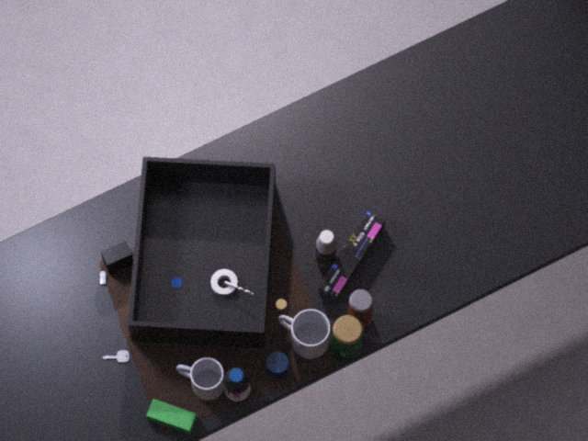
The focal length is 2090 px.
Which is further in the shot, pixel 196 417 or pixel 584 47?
pixel 584 47

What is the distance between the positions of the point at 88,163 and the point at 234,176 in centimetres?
106.3

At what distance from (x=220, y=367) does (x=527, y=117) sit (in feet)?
3.129

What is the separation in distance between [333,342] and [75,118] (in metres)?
1.452

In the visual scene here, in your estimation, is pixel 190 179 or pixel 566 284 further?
pixel 566 284

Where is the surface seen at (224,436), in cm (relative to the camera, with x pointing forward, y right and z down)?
(548.5, -18.2, 56.7)

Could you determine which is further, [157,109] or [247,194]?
[157,109]

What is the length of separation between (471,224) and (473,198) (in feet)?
0.208

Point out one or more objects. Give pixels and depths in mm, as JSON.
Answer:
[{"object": "can", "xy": [347, 336], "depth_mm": 4578}, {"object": "box", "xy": [117, 257], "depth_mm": 4697}]

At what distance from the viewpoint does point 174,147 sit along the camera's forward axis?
577.1 cm

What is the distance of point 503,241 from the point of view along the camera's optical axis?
4785 mm

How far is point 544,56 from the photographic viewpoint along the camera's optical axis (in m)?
4.946

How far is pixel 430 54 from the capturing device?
494.8 centimetres

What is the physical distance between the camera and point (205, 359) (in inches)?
181.03

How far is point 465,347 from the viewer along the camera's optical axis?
556.9cm

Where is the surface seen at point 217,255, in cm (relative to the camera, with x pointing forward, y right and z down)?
(476.8, -17.5, 8.1)

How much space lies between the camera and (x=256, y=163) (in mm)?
4721

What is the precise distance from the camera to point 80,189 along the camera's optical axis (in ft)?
18.792
